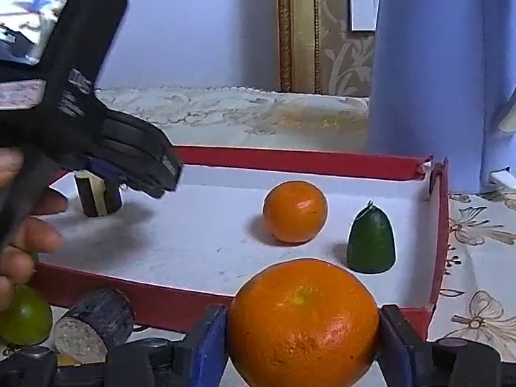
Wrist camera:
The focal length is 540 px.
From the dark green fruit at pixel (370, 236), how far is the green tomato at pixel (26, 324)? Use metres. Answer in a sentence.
As the crow flies, the dark green fruit at pixel (370, 236) to the green tomato at pixel (26, 324) is 0.209 metres.
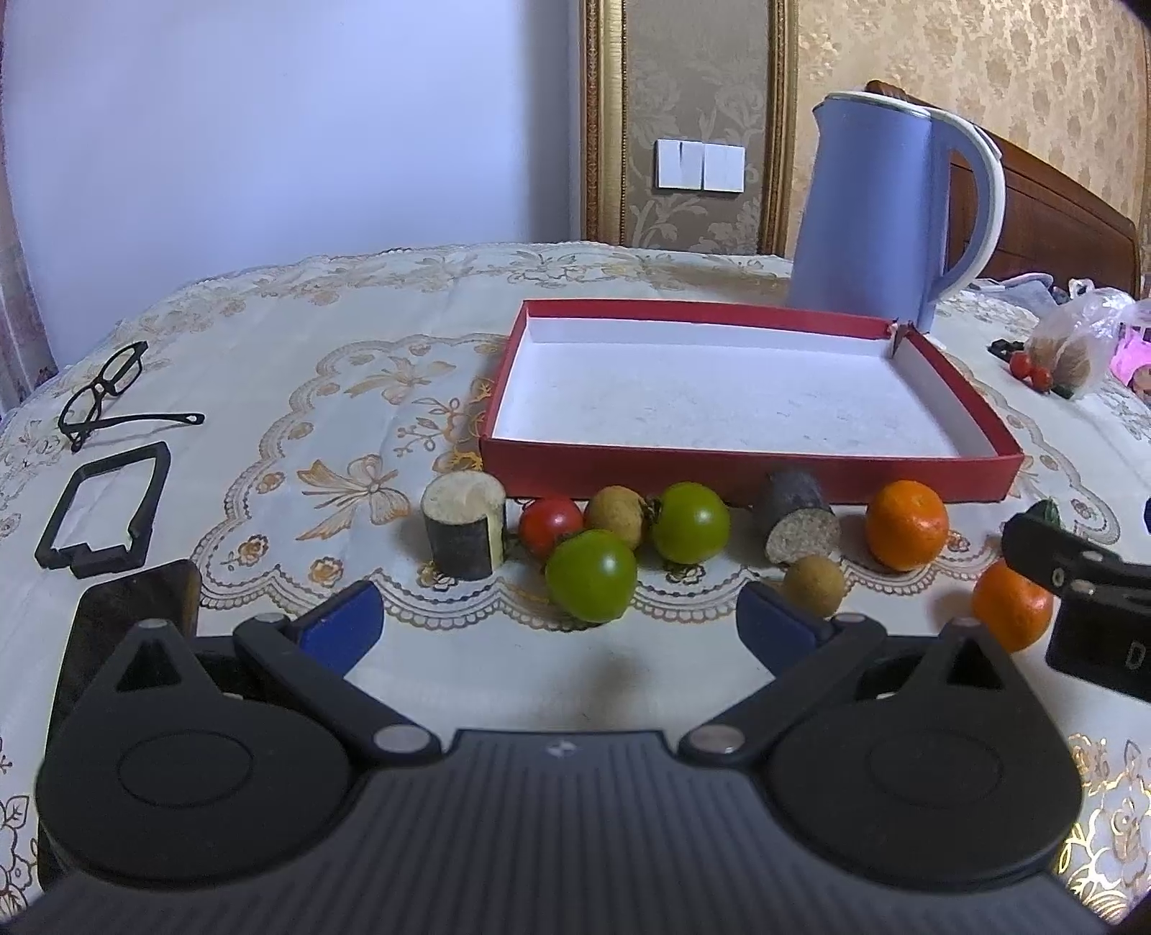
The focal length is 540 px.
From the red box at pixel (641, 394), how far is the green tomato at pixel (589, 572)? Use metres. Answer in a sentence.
As the crow flies, the red box at pixel (641, 394) to the green tomato at pixel (589, 572) is 0.175 metres.
